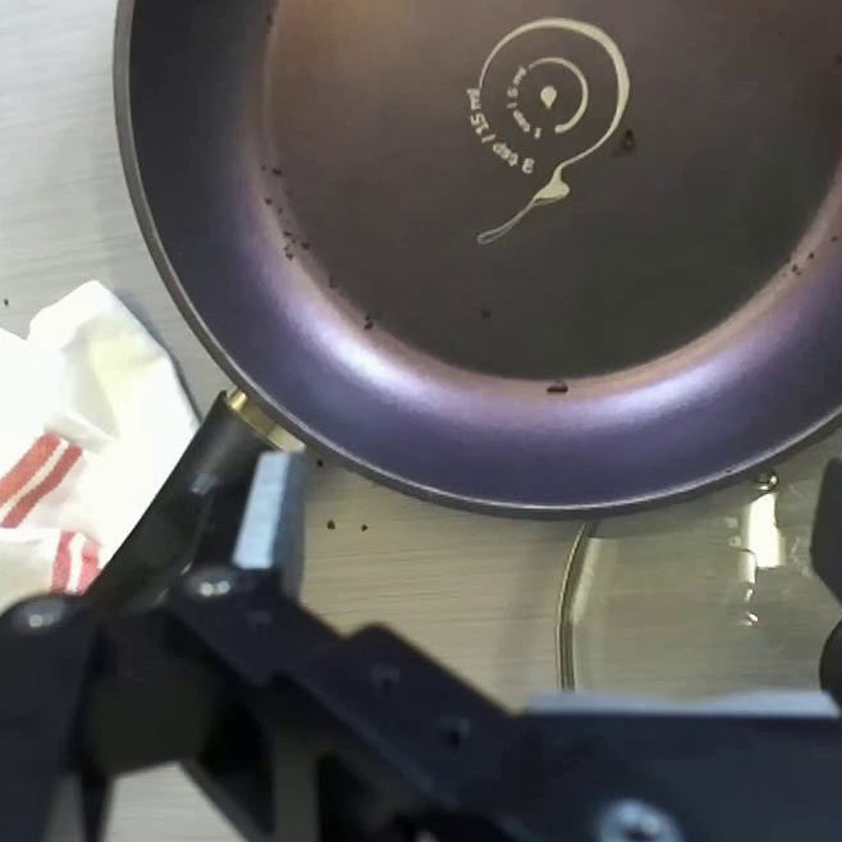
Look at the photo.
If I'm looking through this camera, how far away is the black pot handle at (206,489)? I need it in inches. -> I'd estimate 15.1 inches.
